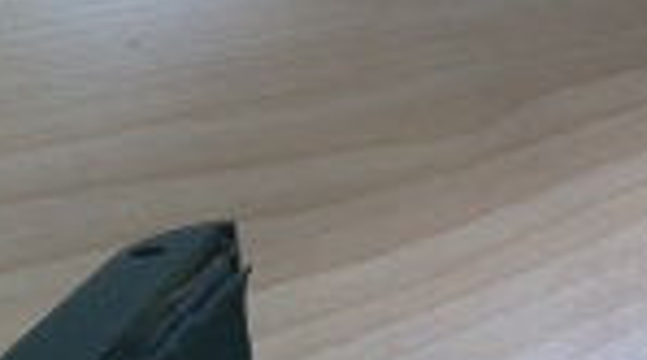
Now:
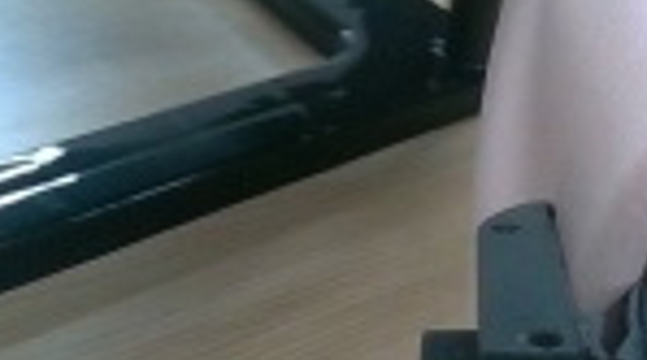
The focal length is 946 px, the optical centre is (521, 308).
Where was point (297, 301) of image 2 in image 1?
out of view
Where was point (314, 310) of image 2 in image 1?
out of view
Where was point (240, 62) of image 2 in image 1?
out of view
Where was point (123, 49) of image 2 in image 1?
out of view
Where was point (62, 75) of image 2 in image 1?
out of view
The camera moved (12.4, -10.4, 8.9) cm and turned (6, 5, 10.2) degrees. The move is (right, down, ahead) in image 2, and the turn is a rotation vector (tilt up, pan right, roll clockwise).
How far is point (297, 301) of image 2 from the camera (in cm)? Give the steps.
Match in image 1: out of view, so can't triangulate
Depth ≈ 21.9 cm
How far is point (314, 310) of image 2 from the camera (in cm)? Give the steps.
Match in image 1: out of view, so can't triangulate
Depth ≈ 21.8 cm
